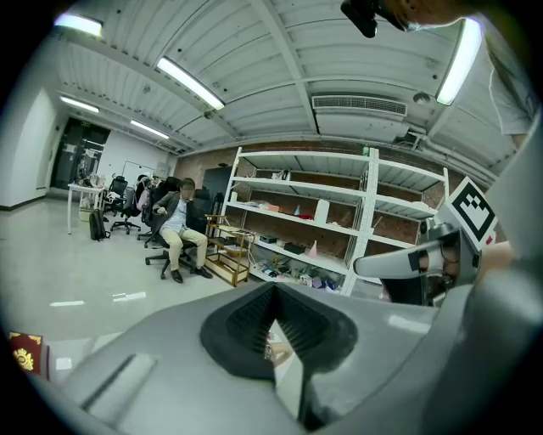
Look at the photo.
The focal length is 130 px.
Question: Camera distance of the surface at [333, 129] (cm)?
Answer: 163.5 centimetres

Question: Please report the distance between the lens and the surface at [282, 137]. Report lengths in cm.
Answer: 218.0 centimetres

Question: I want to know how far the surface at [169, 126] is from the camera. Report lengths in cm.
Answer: 259.8 centimetres

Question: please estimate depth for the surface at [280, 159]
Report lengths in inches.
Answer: 70.2 inches

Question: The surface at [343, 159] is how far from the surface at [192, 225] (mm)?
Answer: 2095 millimetres

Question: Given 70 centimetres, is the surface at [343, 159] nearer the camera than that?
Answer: no

